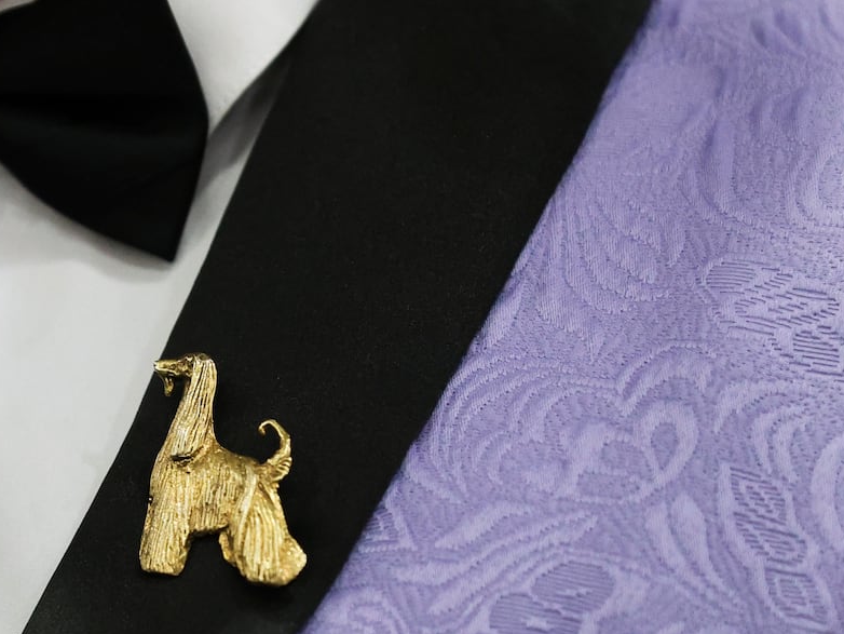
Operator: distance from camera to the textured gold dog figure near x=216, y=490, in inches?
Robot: Looks like 19.1 inches.
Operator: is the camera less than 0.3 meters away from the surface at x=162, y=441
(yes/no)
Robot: no
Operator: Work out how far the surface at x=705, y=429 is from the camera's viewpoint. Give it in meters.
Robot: That's 0.481 meters.
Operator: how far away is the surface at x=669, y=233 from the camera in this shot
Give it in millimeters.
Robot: About 498 millimeters from the camera.
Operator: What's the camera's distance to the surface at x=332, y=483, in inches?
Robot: Looks like 19.1 inches.
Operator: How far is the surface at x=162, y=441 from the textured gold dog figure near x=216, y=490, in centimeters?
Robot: Approximately 1.9 centimeters.
